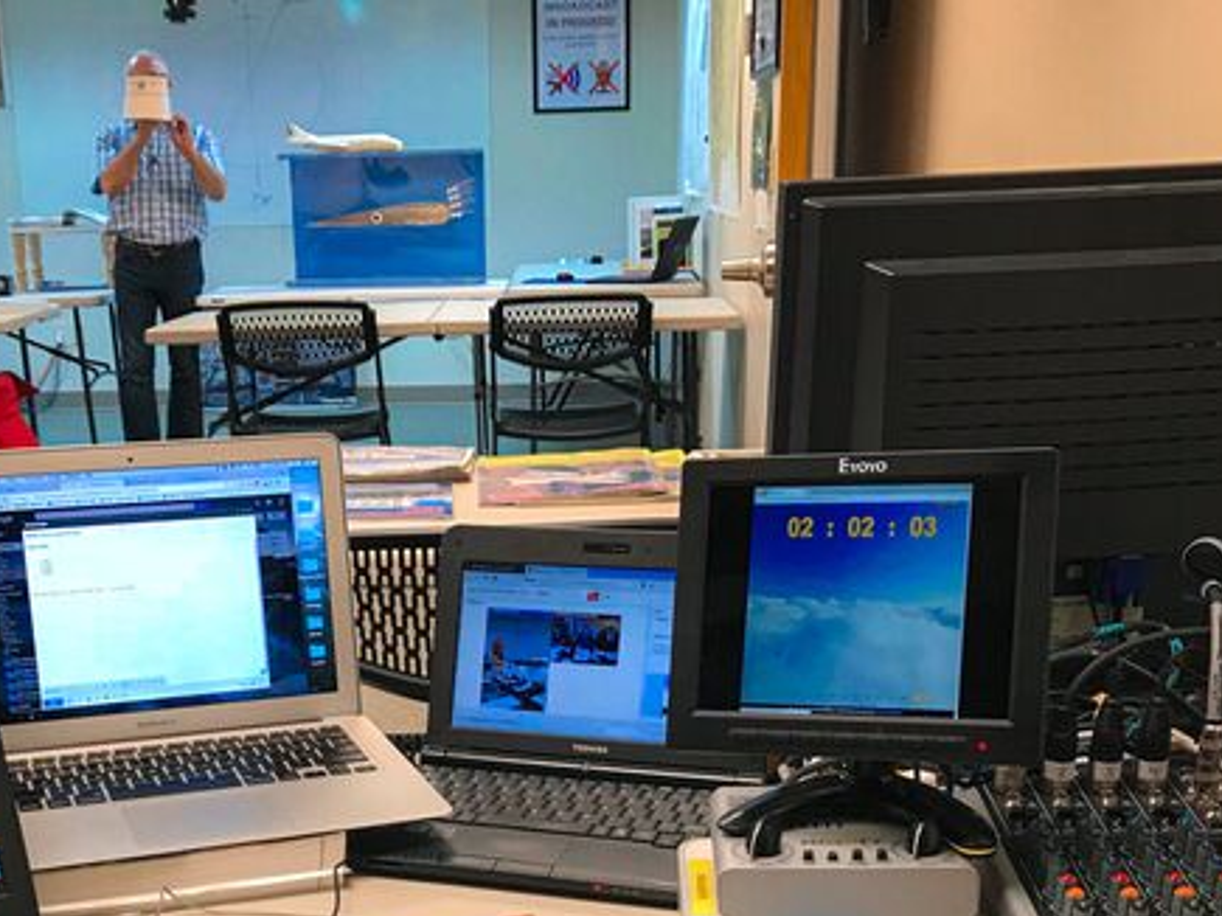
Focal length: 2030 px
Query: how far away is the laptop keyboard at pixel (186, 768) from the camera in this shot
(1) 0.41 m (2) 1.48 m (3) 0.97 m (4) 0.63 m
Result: 2
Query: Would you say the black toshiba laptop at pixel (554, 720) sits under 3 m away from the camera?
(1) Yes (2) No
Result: 1
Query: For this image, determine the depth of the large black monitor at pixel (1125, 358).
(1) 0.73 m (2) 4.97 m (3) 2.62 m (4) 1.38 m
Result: 4
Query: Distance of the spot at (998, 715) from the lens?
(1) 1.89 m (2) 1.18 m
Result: 2
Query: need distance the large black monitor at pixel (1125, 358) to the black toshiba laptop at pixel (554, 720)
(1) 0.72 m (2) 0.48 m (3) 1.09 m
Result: 2
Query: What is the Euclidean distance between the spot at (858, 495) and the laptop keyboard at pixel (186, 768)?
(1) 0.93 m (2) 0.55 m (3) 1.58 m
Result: 2
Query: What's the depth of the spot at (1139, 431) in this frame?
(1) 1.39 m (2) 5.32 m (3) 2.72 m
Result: 1
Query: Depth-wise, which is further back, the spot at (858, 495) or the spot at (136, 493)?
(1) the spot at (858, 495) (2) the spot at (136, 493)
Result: 2
